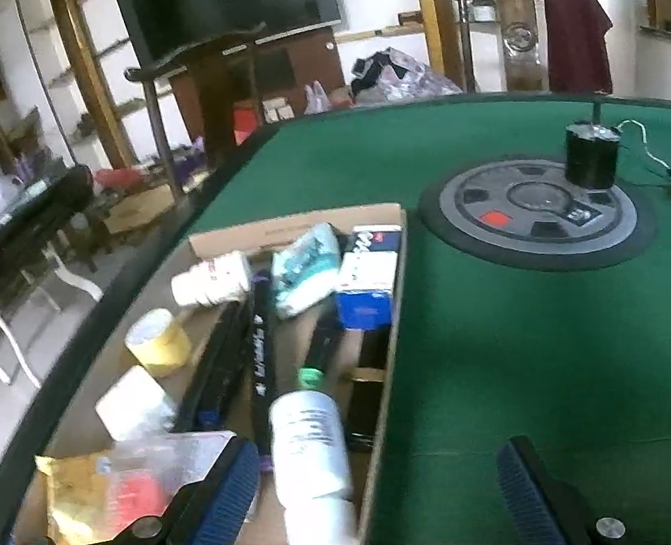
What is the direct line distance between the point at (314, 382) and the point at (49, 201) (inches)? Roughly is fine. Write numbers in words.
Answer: Sixty-four inches.
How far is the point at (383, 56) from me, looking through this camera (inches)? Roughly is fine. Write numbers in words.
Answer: Sixty-five inches.
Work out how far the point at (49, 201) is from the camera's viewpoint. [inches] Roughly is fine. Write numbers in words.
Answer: Fifty-three inches.
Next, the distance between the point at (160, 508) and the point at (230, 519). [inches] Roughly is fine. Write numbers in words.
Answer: Three inches.
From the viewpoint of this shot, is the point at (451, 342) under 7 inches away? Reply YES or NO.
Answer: NO.
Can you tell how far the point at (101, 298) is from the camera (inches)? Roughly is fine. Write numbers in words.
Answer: Fifteen inches.
